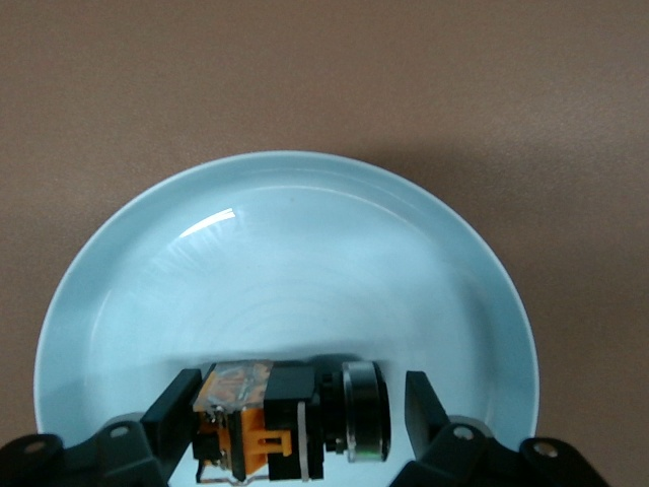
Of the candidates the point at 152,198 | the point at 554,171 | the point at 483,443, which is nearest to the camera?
the point at 483,443

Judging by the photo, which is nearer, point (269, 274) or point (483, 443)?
point (483, 443)

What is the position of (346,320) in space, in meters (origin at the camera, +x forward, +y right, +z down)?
(0.156, 0.007, 0.029)

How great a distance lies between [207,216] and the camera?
0.477 feet

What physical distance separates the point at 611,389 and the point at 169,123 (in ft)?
0.701

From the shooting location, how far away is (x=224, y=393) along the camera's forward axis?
13.5 centimetres

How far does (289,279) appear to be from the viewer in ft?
0.502

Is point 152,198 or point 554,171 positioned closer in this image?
point 152,198

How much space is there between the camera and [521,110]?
0.498 feet

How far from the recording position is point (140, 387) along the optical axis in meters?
0.157

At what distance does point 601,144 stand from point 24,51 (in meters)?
0.223

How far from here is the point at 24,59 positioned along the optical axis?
0.145 meters

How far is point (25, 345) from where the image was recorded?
0.523ft

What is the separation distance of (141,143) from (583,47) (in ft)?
0.569

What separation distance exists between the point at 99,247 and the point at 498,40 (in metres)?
0.165

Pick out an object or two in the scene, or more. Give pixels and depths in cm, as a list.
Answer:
- light blue plate [284,263]: 15.2 cm
- orange switch [258,421]: 12.8 cm

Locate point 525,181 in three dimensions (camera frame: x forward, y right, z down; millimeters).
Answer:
(156, 79, -27)

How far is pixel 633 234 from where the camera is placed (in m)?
0.159
